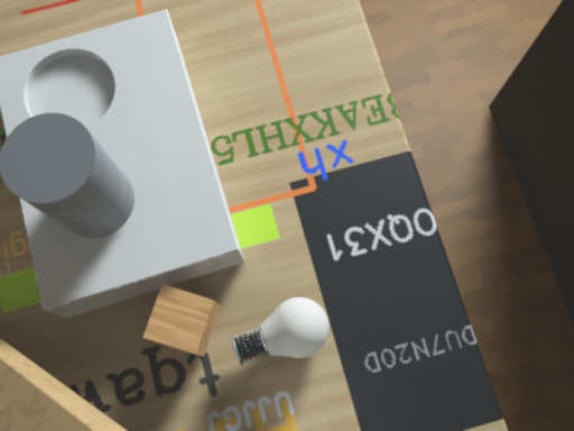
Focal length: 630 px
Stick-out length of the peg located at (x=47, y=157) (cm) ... 5.7
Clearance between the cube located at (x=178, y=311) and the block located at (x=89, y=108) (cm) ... 0.3
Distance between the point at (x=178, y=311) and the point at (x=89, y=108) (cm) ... 10.8
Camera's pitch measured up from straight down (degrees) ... 15
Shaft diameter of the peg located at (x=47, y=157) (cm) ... 3.5
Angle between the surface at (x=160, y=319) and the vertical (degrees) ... 90
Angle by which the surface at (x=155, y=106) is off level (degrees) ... 0
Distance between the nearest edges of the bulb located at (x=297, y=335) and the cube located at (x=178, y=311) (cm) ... 1.1
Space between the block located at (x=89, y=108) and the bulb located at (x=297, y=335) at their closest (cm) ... 2.8
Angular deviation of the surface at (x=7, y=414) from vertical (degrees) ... 55
